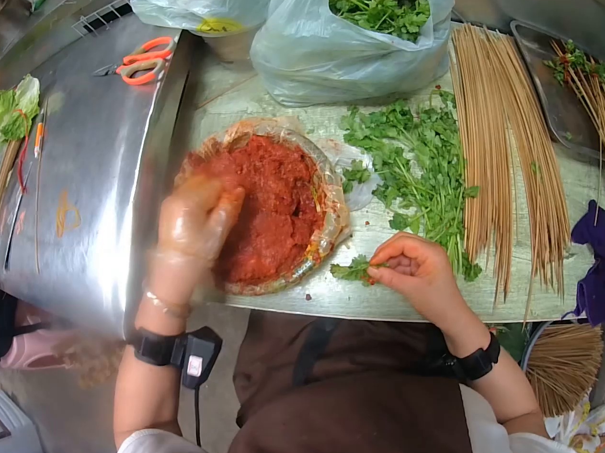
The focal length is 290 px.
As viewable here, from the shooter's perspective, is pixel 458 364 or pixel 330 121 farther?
pixel 330 121

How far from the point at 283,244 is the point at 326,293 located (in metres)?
0.092

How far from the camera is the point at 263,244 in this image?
338 mm

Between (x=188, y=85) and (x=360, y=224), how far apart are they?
0.394 m

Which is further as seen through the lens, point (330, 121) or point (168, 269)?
point (330, 121)

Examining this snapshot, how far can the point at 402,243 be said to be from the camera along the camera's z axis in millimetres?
307

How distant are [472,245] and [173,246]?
14.10 inches

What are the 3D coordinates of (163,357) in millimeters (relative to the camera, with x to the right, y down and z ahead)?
(-137, 130, 247)

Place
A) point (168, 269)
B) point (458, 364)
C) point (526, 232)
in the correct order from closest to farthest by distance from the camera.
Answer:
point (168, 269) → point (458, 364) → point (526, 232)

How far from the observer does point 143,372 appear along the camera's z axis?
0.758 feet

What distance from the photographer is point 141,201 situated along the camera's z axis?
32.8 cm

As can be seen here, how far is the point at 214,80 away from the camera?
456 millimetres

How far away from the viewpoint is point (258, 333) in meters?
0.449

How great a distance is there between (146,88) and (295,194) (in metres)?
0.261

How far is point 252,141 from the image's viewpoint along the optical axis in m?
0.359

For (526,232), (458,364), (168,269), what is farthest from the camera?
(526,232)

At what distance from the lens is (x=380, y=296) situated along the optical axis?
36.5cm

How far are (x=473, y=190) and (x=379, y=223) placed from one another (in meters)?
0.141

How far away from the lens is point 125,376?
23.5 centimetres

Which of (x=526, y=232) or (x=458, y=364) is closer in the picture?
(x=458, y=364)

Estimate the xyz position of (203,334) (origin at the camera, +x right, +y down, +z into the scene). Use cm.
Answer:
(-9.8, 10.7, 26.6)

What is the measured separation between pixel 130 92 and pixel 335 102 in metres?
0.303

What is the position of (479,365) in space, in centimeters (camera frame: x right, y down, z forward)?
(21.1, 15.7, 26.9)
